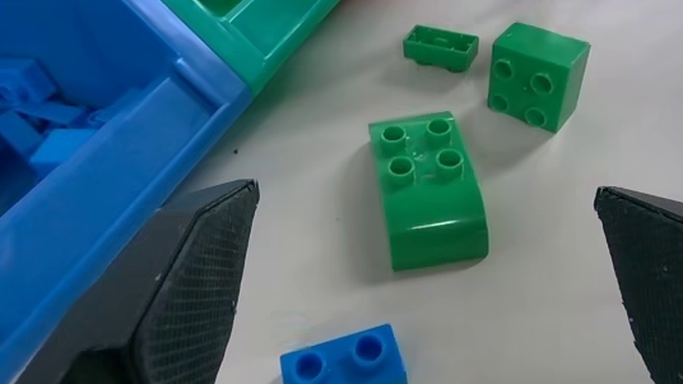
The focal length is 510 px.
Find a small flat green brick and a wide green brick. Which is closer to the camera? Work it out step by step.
Small flat green brick: at (438, 46), depth ~ 23.4 cm
Wide green brick: at (428, 189), depth ~ 16.3 cm
Comparison: 16.3 < 23.4
Answer: wide green brick
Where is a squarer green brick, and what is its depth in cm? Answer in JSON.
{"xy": [537, 73], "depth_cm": 19.0}
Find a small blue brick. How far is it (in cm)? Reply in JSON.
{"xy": [344, 371], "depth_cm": 13.1}
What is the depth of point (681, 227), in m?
0.077
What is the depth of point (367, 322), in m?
0.154
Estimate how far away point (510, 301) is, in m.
0.154
